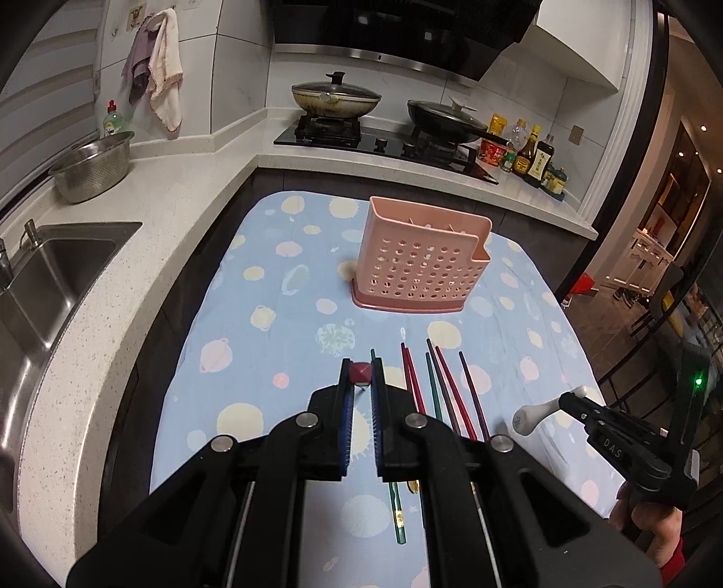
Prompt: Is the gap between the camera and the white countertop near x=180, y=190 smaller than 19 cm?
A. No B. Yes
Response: A.

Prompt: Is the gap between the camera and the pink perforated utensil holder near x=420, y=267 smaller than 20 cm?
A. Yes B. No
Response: B.

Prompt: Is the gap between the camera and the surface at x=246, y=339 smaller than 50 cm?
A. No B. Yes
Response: B.

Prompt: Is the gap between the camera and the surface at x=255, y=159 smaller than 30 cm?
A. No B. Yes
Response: A.

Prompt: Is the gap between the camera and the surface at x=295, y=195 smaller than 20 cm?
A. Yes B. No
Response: B.

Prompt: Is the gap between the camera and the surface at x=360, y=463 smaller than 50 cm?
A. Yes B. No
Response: A.

